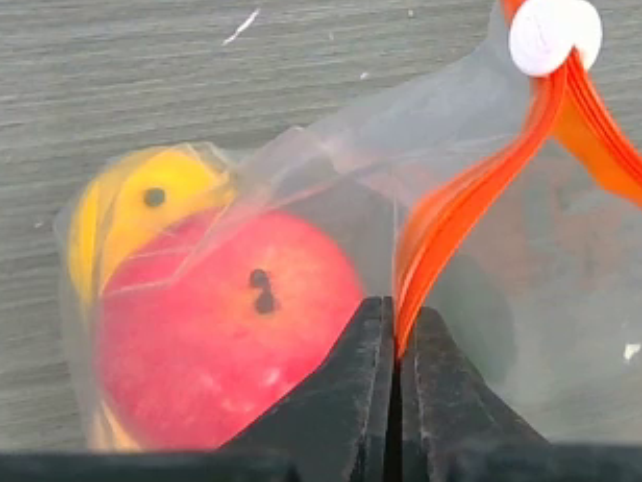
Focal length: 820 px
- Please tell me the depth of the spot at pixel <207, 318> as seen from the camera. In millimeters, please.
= 225
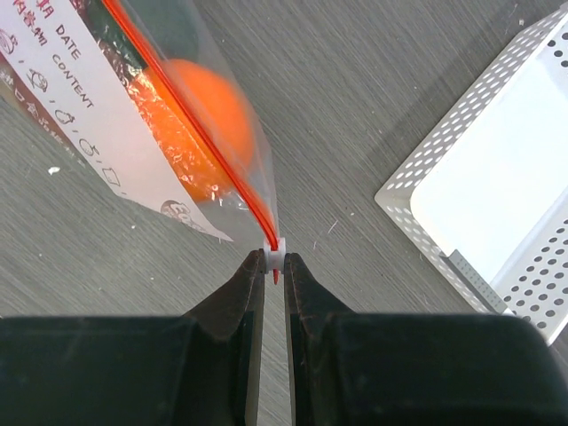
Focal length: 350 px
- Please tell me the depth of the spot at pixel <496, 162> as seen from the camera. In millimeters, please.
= 396
